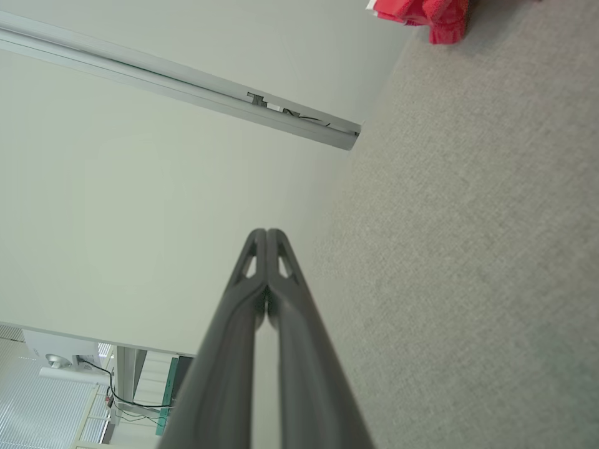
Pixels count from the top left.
1. Is the spot at 406,220 more in the foreground than the spot at 588,139?
no
2. Depth to the spot at 458,346, please.
The image puts the spot at 458,346 at a depth of 7 inches.
3. Please tell me the depth of the spot at 469,395 as seen from the camera.
From the lens, the spot at 469,395 is about 7 inches away.
4. In this image, which is closer: the spot at 438,34 or the spot at 150,67?
Checking the spot at 438,34 against the spot at 150,67, the one with less depth is the spot at 438,34.
5. depth of the spot at 558,296
Looking through the camera, the spot at 558,296 is about 6 inches away.
